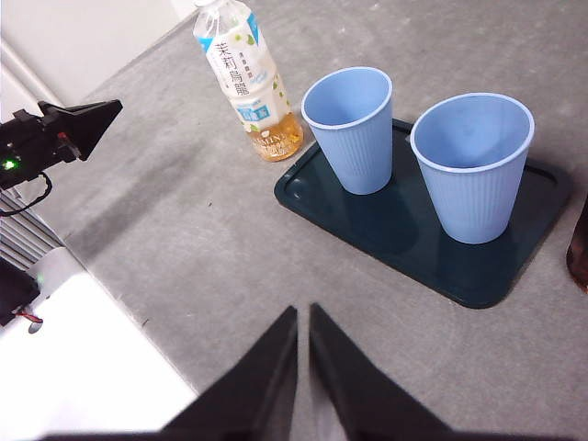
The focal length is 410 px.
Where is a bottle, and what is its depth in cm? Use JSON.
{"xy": [227, 32], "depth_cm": 39.7}
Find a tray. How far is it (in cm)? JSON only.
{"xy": [392, 224], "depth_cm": 40.1}
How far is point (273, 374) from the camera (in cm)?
8.2
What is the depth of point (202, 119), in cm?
62.2
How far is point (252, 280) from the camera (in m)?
0.417
